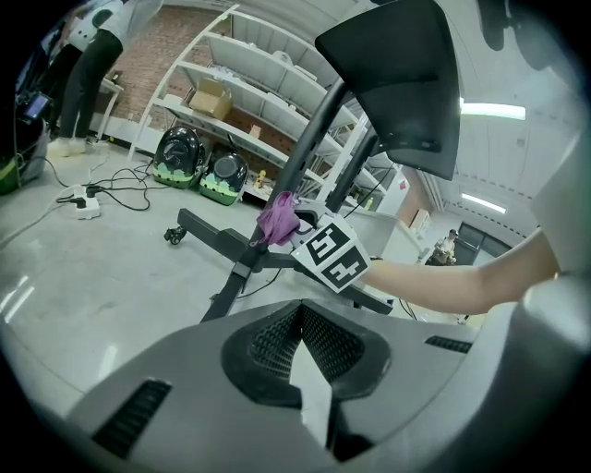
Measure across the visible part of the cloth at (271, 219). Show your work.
True size ~ 7.3 cm
Endpoints: (263, 211), (288, 236)
Apparent size = sqrt((288 - 263)**2 + (236 - 211)**2) = 35 px
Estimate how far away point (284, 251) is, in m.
0.785
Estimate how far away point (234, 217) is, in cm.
87.8
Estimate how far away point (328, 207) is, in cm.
44.6
